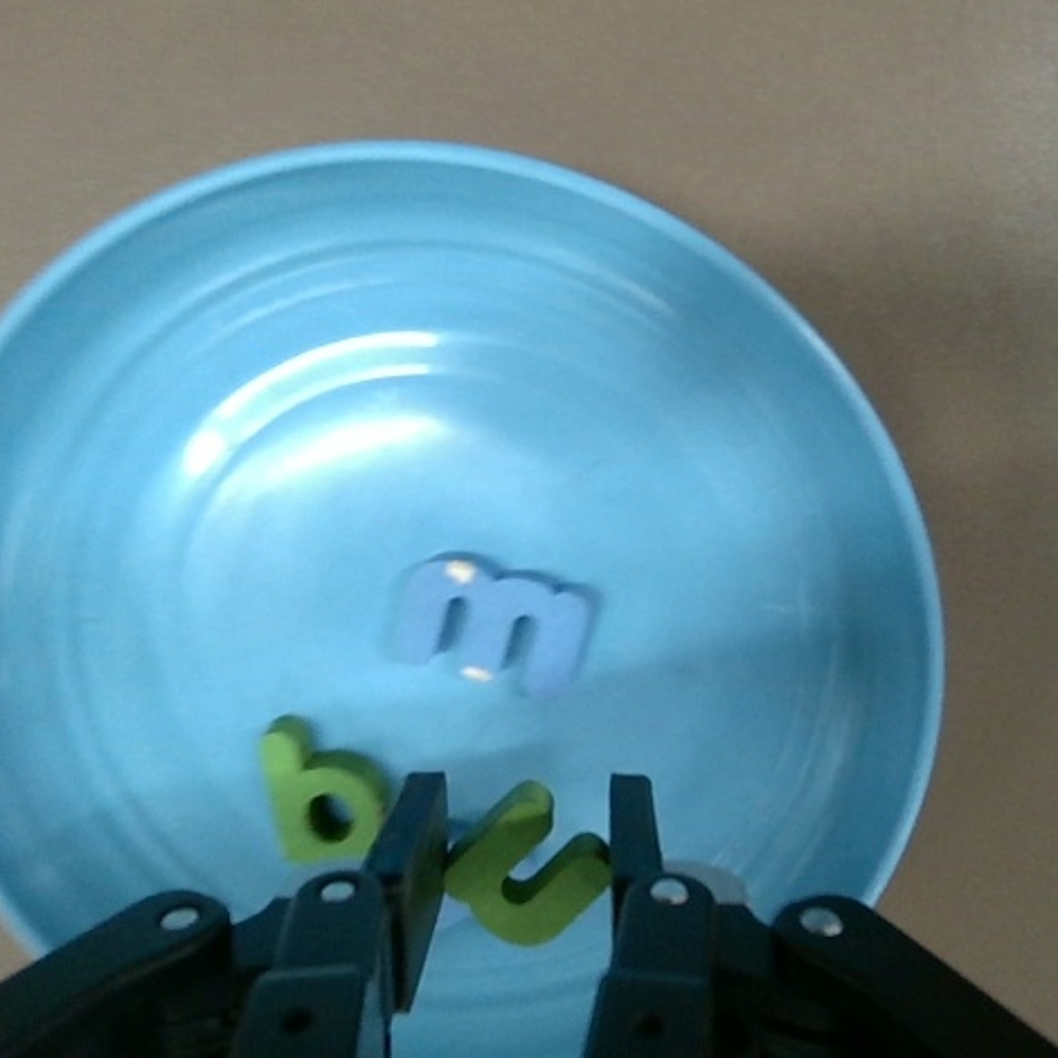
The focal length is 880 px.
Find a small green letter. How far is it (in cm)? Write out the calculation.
Position in the image: (329, 798)
Edge pixels: (272, 798), (381, 772)
Size in pixels = √((381 - 272)² + (798 - 772)²) = 112 px
Real size ≈ 2.4 cm
Distance = focal length × real size / size in pixels = 880 × 2.4 / 112 = 18.9 cm
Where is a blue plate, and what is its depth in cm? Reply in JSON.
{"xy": [334, 372], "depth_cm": 17.5}
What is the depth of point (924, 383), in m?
0.176
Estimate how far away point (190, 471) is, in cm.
18.0
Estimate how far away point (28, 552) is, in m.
0.177
